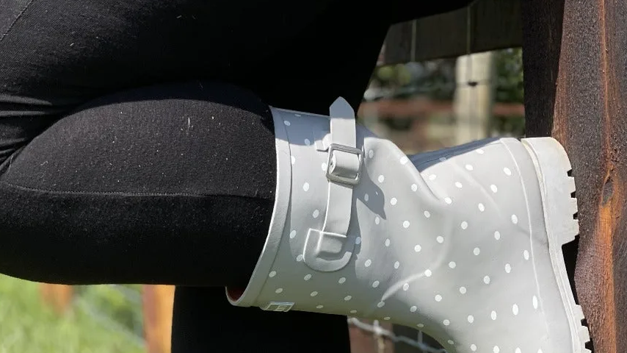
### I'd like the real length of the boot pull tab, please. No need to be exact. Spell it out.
One hundred thirty-two millimetres

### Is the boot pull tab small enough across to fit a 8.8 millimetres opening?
No

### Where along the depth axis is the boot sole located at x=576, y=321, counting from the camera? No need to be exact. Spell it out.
One thousand one hundred seventy-nine millimetres

